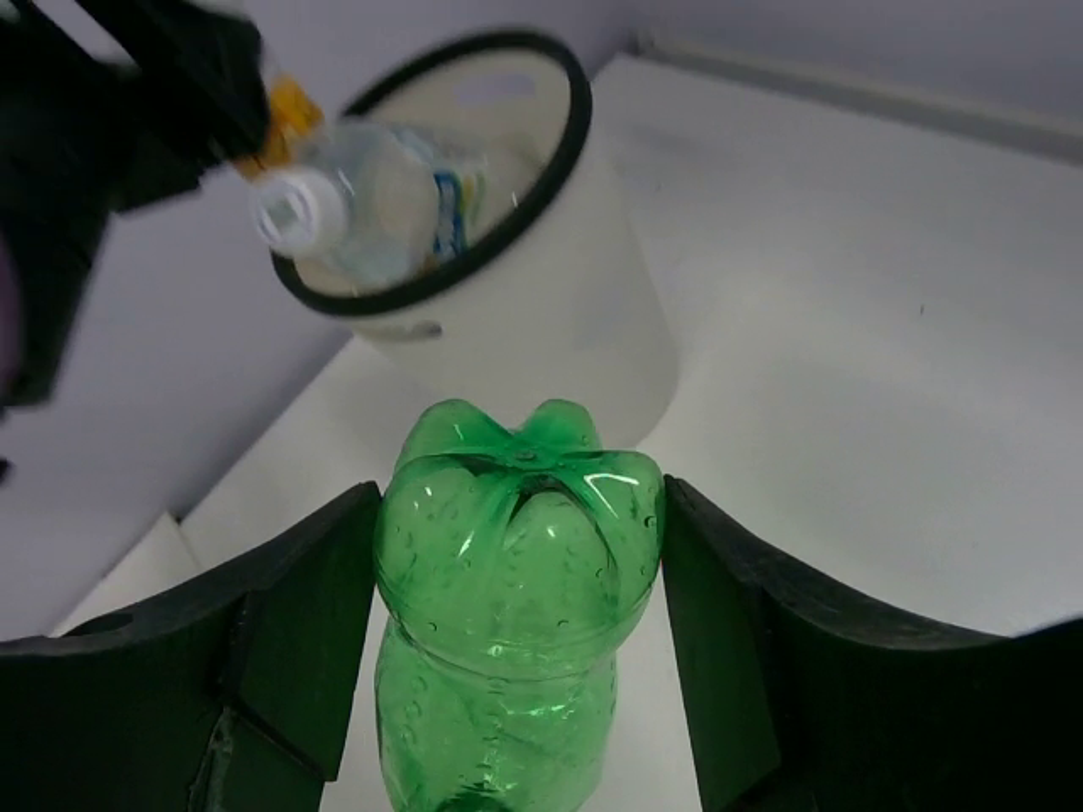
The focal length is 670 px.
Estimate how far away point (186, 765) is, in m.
0.068
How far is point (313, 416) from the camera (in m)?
0.674
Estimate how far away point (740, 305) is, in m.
0.522
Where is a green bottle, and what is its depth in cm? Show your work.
Position in the image: (520, 537)
Opposite edges: (388, 606), (643, 606)
Size in pixels = 643 - 388 = 255 px
Real size: about 4.8 cm
Depth = focal length * real size / size in pixels = 670 * 4.8 / 255 = 12.6 cm
